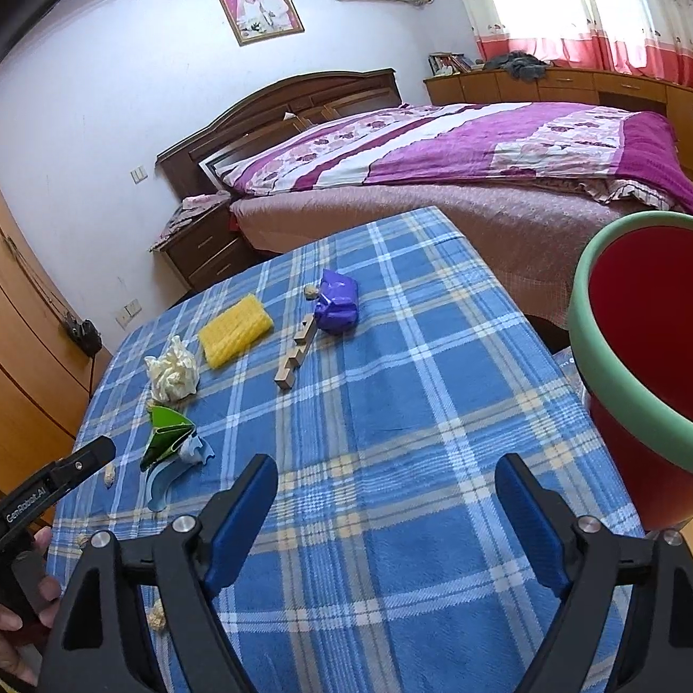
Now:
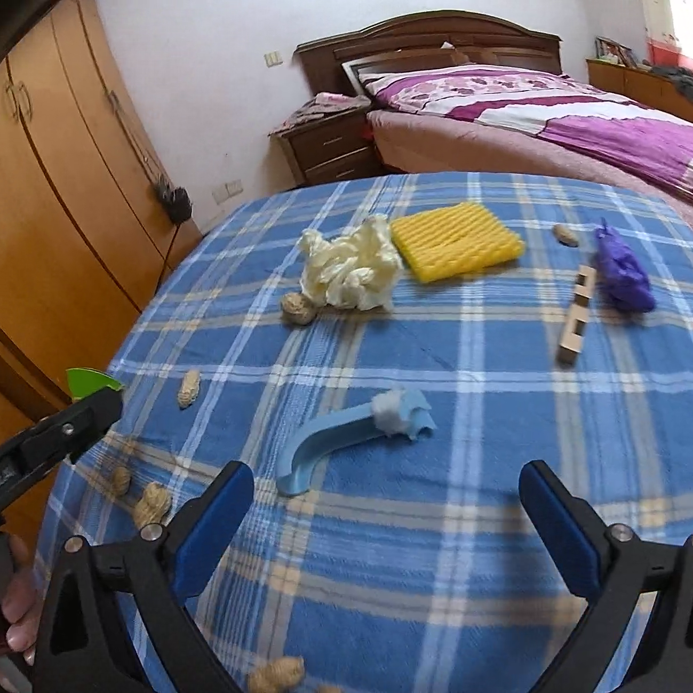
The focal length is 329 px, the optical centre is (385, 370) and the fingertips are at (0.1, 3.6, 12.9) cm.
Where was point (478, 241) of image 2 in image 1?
[242, 327]
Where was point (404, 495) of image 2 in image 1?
[202, 492]
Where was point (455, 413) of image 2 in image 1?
[224, 441]
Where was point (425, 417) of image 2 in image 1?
[208, 449]
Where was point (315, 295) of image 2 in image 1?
[157, 397]
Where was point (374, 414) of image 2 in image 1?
[180, 456]
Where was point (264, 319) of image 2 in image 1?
[142, 420]
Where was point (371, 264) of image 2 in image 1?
[177, 369]
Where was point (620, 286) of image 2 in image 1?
[317, 321]
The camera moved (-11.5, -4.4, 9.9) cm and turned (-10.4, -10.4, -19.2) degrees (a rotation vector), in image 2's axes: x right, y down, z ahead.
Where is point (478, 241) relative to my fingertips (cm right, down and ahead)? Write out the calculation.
In image 1: (242, 327)
Lens distortion: too large to triangulate
Depth: about 19.7 cm
Right of the camera: about 6.1 cm
Down from the camera: about -8.5 cm
Offset = (right, down, depth) - fingertips = (6.1, -8.5, 19.7) - (0.1, 3.6, 12.9) = (6.0, -12.1, 6.8) cm
Would the fingertips close on that exact spot? no
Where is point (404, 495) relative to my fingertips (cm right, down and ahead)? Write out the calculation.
In image 1: (202, 492)
Lens distortion: too large to triangulate
Depth: about 12.8 cm
Right of the camera: about 0.8 cm
Down from the camera: about 5.1 cm
Offset = (right, down, depth) - fingertips = (0.8, 5.1, 12.8) - (0.1, 3.6, 12.9) = (0.7, 1.5, -0.1) cm
Would the fingertips close on that exact spot? maybe
